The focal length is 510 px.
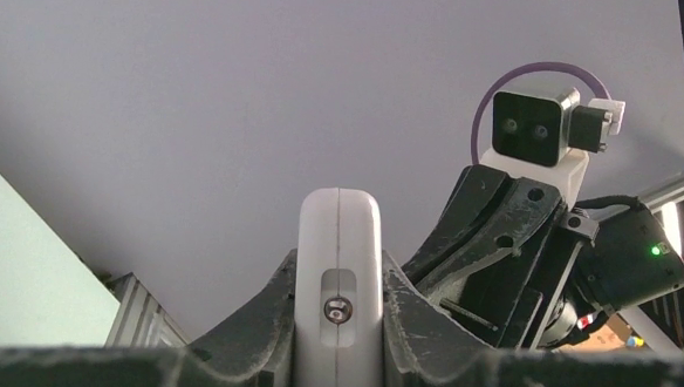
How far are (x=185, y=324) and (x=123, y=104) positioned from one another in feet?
1.282

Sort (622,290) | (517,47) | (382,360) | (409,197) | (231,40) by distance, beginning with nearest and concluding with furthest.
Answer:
(382,360), (622,290), (231,40), (517,47), (409,197)

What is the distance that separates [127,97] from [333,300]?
0.660 m

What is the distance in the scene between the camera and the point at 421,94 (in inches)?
28.47

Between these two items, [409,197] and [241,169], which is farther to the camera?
[409,197]

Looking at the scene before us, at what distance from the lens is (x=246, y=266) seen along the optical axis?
82.4 centimetres

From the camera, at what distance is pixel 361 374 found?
90 millimetres

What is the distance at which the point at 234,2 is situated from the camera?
0.635m

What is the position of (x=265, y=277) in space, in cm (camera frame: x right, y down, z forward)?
(-12.7, 13.9, 83.9)

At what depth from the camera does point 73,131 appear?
68.3 centimetres

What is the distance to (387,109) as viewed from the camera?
0.728 m

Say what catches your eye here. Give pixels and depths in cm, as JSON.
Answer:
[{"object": "remote", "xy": [340, 300], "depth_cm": 9.6}]

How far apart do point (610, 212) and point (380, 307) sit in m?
0.577

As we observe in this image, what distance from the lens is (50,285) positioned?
628mm

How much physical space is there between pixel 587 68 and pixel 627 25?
7.8 cm

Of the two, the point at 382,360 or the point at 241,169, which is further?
the point at 241,169

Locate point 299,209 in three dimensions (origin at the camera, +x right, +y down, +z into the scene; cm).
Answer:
(-6.6, 2.5, 78.7)

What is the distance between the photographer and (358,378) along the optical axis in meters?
0.089
